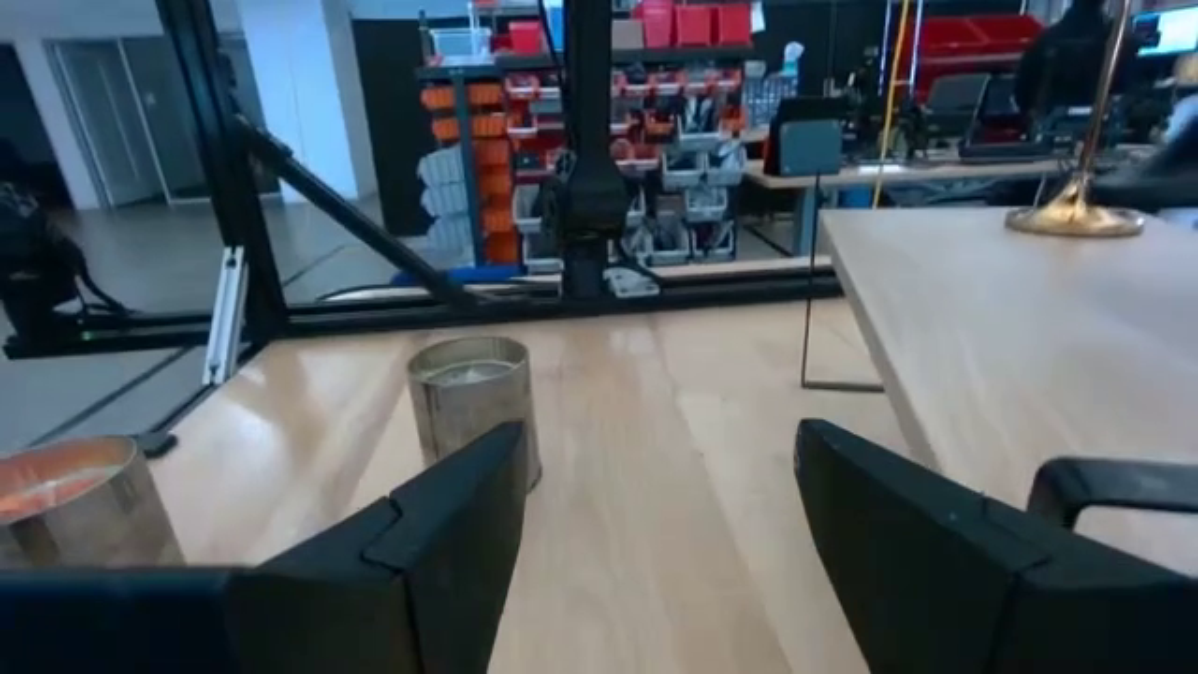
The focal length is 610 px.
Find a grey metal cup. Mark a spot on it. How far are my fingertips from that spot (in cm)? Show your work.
Where the fingertips would meet: at (658, 442), depth ≈ 10.9 cm
Grey metal cup: at (468, 373), depth ≈ 38.2 cm
Forward = object depth - fingertip depth = 38.2 - 10.9 = 27.3 cm
Right of the fingertips ≈ -9.2 cm
Down from the fingertips ≈ 0.3 cm
Distance = √(forward² + right² + down²) = √(27.3² + (-9.2)² + 0.3²) = 28.8 cm
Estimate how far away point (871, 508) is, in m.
0.081
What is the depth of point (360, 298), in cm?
73.6
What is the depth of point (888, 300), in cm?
25.9
